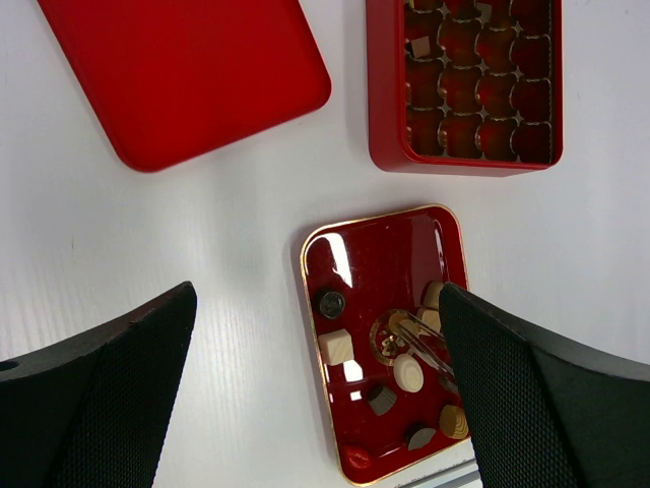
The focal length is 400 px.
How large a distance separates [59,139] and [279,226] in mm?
174

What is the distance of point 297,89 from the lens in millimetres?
345

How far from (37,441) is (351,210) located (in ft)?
1.044

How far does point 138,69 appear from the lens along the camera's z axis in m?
0.300

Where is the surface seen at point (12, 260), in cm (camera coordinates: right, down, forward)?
(-21.8, 1.0, 27.5)

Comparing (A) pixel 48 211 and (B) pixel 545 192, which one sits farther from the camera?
(B) pixel 545 192

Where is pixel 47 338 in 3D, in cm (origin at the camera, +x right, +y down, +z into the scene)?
(-20.0, 6.6, 28.3)

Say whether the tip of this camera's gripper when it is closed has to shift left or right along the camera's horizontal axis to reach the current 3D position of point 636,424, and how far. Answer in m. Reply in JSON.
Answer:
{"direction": "right", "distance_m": 0.049}

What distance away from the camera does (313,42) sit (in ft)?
1.142

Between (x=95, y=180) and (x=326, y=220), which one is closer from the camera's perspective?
(x=95, y=180)

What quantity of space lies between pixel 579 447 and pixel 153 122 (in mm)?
322

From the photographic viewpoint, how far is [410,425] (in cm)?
39.3

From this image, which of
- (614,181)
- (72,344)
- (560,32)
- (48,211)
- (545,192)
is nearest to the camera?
(72,344)

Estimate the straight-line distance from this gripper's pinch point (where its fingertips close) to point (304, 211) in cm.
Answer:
21.0

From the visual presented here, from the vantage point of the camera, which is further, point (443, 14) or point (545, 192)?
point (545, 192)

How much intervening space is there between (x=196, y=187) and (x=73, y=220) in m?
0.091

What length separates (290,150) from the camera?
0.348 metres

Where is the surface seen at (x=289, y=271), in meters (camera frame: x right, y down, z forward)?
(-0.031, 0.022, 0.349)

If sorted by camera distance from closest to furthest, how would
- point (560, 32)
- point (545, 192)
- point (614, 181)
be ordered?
point (560, 32)
point (545, 192)
point (614, 181)

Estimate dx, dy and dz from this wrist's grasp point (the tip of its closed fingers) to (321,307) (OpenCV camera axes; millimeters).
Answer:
(-1, 34, 194)

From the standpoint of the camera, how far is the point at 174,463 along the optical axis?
31.7cm

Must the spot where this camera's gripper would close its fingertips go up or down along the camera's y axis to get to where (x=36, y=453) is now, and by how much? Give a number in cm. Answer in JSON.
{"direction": "down", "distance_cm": 1.7}

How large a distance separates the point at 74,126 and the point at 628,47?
2.081ft

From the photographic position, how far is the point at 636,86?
1.686 feet

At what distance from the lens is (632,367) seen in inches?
2.92

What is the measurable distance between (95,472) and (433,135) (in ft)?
1.123

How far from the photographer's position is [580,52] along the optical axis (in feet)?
1.558
